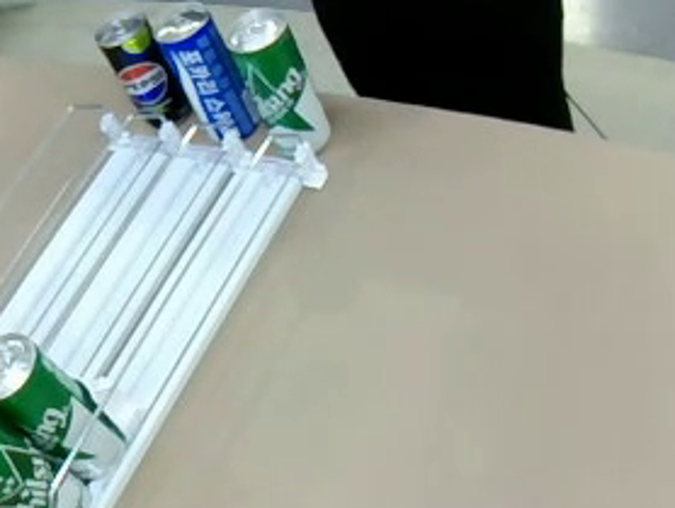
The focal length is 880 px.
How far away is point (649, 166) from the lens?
26.30 inches

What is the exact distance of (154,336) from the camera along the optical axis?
27.46 inches

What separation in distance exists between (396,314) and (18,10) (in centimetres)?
269.1

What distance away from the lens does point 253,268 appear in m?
0.716

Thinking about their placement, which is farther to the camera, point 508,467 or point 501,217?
point 501,217

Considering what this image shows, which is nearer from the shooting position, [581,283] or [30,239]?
[581,283]

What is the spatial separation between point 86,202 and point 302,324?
27.6cm

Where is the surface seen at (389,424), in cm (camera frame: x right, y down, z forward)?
(3.7, 11.6, 60.1)

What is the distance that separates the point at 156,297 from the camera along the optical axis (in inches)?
28.40

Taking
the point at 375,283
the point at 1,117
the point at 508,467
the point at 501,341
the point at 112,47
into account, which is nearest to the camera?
the point at 508,467

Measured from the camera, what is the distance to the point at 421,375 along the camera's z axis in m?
0.617

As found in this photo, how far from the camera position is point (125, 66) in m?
0.784

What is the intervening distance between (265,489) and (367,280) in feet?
0.589

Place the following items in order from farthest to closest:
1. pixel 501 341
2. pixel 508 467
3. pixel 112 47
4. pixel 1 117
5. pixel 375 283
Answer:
1. pixel 1 117
2. pixel 112 47
3. pixel 375 283
4. pixel 501 341
5. pixel 508 467

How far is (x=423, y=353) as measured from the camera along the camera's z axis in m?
0.627

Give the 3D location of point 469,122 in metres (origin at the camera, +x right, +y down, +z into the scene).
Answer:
(0.113, -0.112, 0.745)

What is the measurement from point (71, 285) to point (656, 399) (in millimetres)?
494

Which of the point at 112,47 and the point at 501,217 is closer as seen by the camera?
the point at 501,217

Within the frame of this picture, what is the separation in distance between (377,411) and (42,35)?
250.6 cm

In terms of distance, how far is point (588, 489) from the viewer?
53.5 cm

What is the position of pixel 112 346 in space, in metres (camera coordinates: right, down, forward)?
(-0.183, 0.074, 0.702)

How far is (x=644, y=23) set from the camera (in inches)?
80.72

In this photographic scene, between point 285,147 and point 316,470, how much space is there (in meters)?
0.294
